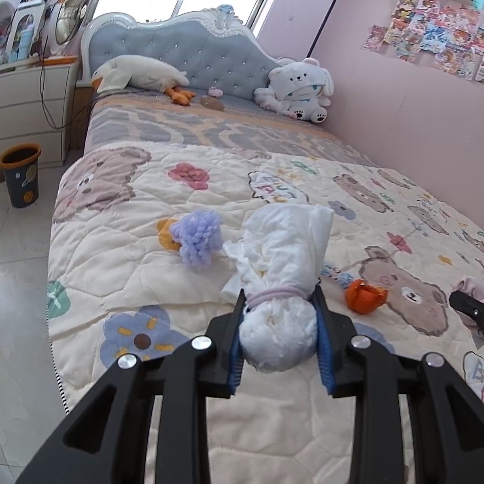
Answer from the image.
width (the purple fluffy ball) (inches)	1.8
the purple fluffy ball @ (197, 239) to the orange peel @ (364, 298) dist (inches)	9.0
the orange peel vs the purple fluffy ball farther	orange peel
